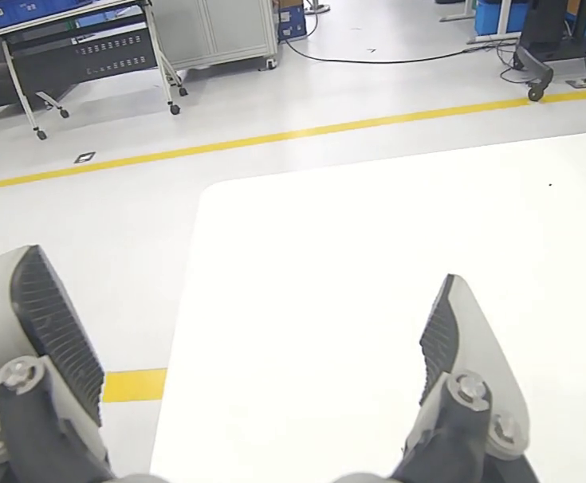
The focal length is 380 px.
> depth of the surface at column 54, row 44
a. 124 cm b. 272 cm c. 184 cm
b
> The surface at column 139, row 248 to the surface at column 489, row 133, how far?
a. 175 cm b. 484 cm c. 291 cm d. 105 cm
a
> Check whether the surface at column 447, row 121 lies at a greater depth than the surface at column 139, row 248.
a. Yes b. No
a
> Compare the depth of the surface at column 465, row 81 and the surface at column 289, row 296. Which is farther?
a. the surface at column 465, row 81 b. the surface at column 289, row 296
a
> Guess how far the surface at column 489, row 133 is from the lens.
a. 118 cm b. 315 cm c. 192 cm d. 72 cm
c
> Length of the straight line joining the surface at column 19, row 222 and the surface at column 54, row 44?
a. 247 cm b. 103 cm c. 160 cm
c
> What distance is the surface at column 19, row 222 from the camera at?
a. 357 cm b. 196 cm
b
